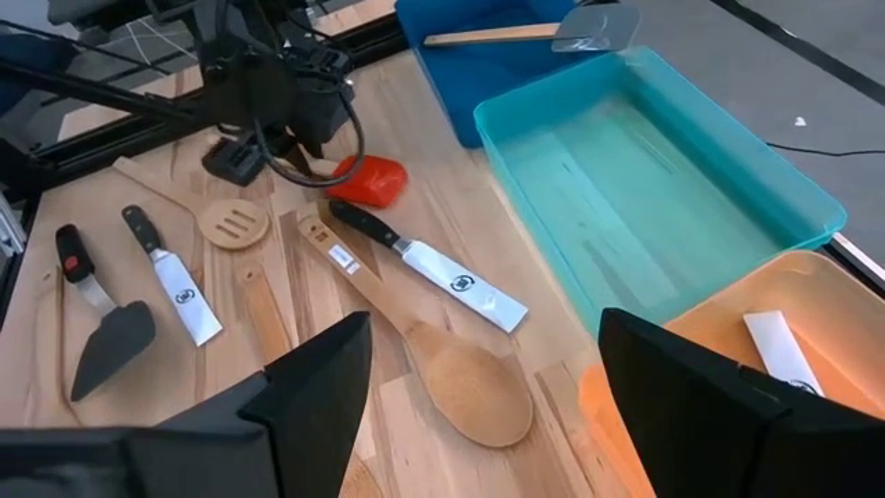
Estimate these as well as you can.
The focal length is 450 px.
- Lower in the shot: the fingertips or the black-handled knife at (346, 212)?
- the fingertips
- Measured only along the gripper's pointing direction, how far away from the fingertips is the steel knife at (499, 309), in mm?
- 241 millimetres
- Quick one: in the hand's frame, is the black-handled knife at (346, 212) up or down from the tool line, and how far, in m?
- down 0.069 metres
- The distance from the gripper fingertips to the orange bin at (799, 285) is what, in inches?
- 12.0 inches
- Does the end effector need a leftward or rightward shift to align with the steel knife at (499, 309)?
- right
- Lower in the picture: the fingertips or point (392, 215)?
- the fingertips
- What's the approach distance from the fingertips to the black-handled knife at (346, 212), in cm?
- 34.9 centimetres
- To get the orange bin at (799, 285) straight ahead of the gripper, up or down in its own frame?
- down
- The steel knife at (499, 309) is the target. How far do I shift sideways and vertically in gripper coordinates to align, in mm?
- right 29 millimetres / down 123 millimetres
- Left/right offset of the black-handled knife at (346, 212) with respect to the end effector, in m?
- left 0.120 metres
